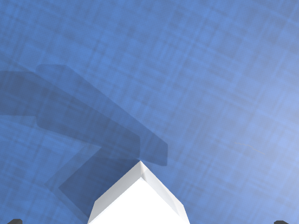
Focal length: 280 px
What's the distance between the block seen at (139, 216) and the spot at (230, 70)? 9.3 centimeters
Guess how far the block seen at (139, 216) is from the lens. 13.5 centimeters
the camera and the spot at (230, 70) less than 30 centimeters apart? yep
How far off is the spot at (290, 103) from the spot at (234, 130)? 3.4 centimeters
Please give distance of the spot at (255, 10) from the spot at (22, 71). 13.2 centimeters
